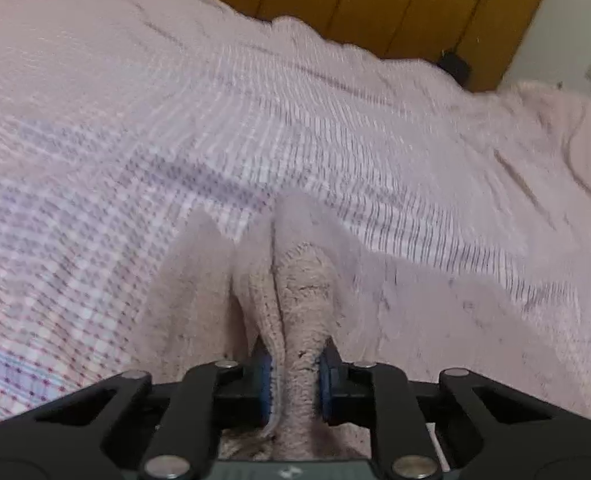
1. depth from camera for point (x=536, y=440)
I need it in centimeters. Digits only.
6.1
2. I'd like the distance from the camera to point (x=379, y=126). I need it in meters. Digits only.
0.618
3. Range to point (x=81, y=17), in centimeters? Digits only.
55.8
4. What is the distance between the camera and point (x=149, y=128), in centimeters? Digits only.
32.0
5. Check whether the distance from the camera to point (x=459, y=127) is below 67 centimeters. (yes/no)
No
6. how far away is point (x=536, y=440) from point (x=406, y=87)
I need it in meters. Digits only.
1.148
